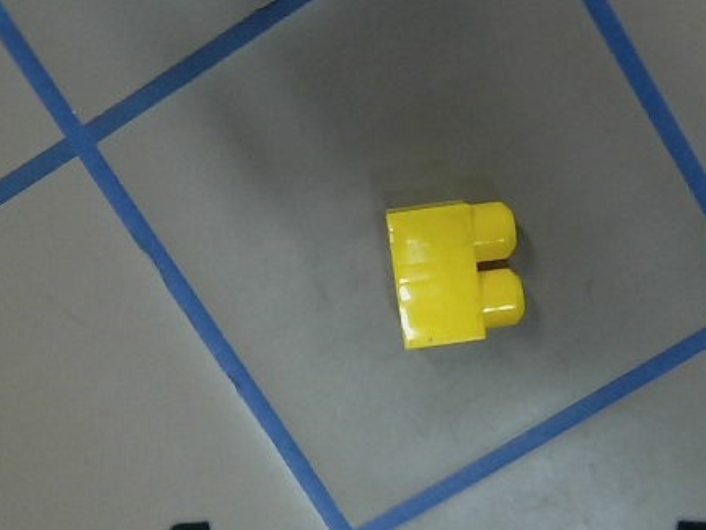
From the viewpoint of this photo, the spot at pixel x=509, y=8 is 34.2cm away.
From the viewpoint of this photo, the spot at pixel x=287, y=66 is 35.1cm away.
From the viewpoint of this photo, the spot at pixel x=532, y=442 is 37.1cm away.
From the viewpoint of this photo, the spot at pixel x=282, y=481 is 38.1cm away.
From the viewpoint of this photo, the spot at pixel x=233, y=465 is 38.2cm away.
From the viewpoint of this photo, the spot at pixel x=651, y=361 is 36.1cm away.
